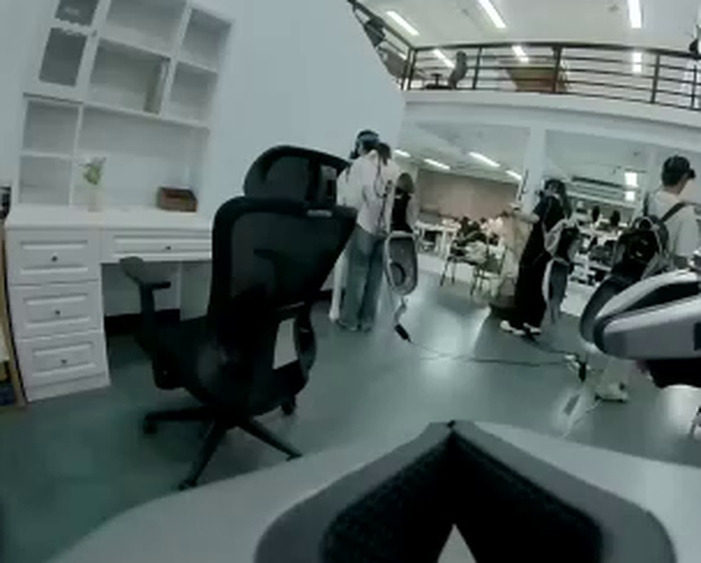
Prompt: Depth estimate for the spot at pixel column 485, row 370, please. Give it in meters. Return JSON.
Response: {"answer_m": 2.36}

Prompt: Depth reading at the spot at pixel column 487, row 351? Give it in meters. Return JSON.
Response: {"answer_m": 2.69}

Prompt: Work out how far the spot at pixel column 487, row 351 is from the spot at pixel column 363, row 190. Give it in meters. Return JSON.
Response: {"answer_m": 1.63}

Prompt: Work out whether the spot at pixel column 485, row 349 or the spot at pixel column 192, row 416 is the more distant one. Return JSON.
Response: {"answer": "spot at pixel column 485, row 349"}

